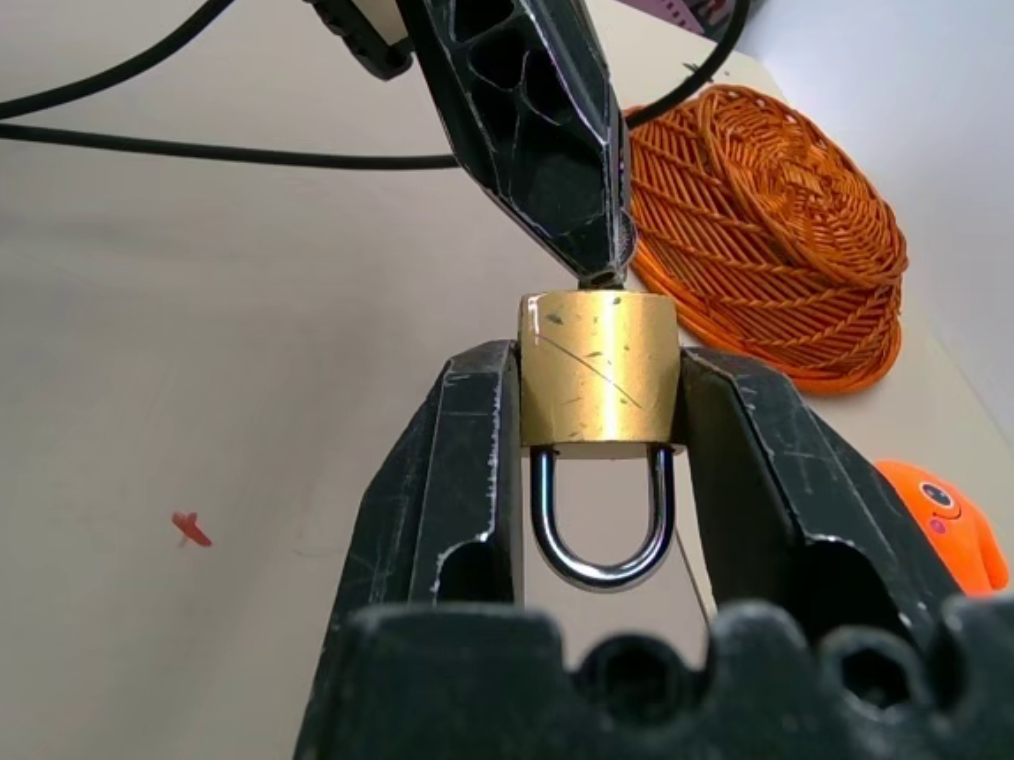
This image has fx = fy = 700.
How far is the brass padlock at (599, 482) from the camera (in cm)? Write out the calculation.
Real size: about 4.3 cm
Endpoints: (599, 290), (599, 589)
Size in pixels = 589 - 290 = 299 px
Depth = focal length * real size / size in pixels = 700 * 4.3 / 299 = 10.1 cm
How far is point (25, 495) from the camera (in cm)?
21.2
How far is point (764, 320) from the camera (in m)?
0.442
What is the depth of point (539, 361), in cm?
10.4
